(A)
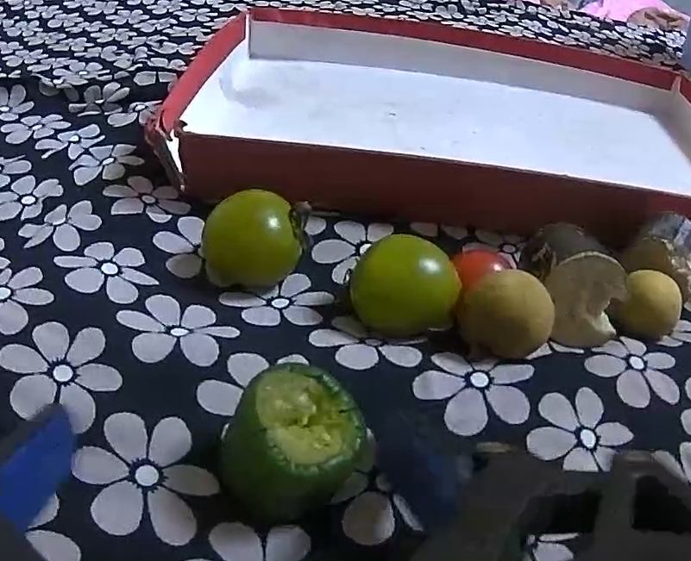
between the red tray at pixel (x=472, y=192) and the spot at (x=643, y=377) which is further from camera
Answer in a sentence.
The red tray at pixel (x=472, y=192) is farther.

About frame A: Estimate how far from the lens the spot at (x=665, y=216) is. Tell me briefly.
Roughly 24.3 centimetres from the viewpoint.

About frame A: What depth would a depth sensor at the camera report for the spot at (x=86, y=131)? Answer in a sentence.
That's 30.9 centimetres.

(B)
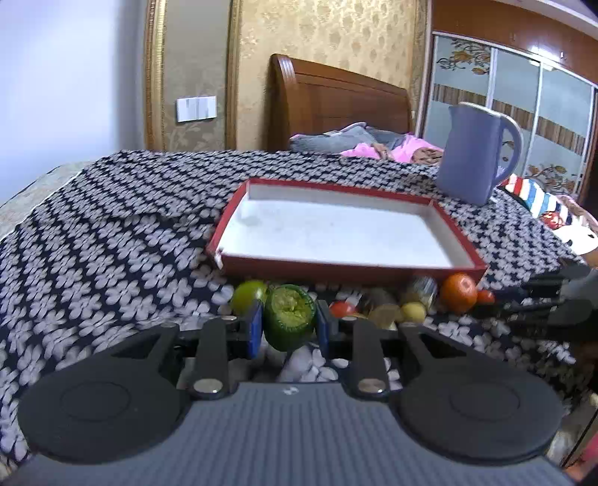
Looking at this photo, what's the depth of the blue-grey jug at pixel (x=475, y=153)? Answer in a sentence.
Its depth is about 51.2 centimetres.

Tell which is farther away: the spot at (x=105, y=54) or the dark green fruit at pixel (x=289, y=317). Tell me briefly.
Looks like the spot at (x=105, y=54).

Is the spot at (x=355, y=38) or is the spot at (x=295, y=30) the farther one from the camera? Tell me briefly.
Looks like the spot at (x=355, y=38).

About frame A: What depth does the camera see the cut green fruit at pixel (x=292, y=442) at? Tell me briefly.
13.6 centimetres.

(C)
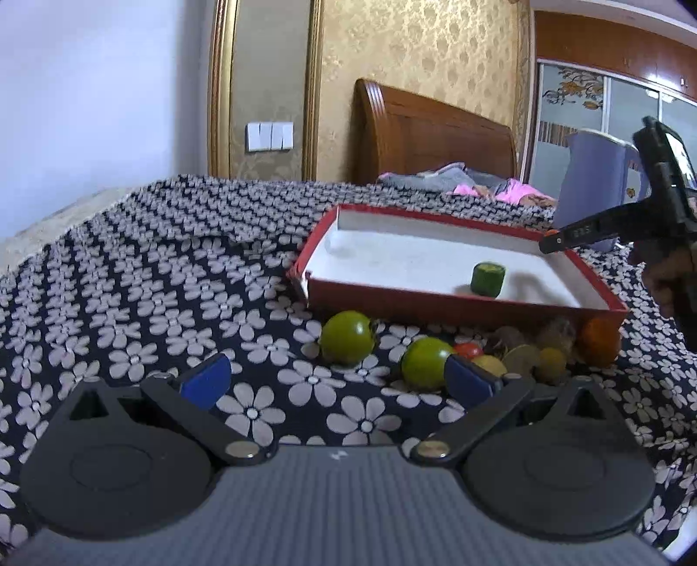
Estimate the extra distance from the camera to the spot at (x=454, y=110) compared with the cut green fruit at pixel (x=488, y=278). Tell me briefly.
Close to 133.0 centimetres.

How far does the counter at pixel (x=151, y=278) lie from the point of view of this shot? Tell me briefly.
Around 28.4 centimetres.

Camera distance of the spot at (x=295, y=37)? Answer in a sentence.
It's about 87.6 centimetres away.

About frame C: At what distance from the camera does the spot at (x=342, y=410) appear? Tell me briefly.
Maybe 16.3 centimetres.

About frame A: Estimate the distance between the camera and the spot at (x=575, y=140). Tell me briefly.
Somewhere near 35.7 centimetres.

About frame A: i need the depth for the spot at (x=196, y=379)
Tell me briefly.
About 17.4 centimetres from the camera.

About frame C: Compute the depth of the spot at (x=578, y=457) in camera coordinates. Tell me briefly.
Somewhere near 4.5 centimetres.

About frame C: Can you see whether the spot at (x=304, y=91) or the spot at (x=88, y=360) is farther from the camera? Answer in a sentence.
The spot at (x=304, y=91) is farther.

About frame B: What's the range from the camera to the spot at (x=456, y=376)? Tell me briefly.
5.5 centimetres.

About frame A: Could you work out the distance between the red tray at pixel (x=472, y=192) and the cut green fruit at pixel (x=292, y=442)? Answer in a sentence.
My estimate is 15.0 centimetres.

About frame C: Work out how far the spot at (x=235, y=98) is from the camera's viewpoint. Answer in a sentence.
The depth is 85.1 centimetres.

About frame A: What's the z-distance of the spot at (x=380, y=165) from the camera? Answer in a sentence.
It's 24.6 centimetres away.

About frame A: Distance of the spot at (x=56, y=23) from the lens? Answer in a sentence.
The depth is 49.7 centimetres.

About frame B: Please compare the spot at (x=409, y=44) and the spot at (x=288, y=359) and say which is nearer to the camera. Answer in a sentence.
The spot at (x=288, y=359) sits closer.

